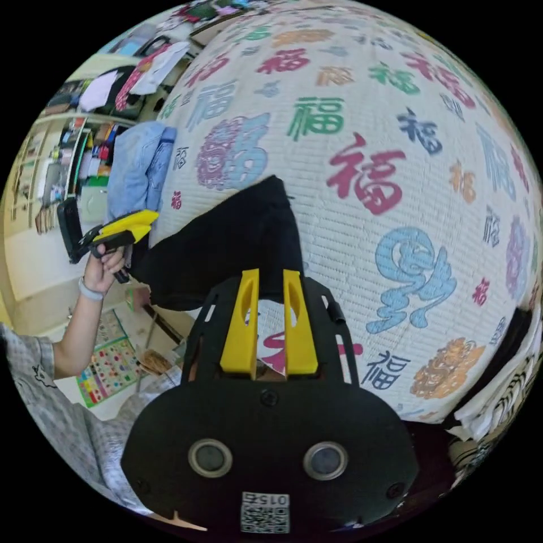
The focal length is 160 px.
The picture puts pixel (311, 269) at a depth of 0.226 m.
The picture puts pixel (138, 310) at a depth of 1.389 m.
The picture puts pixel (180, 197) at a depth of 0.312 m.
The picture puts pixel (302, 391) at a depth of 0.046 m.
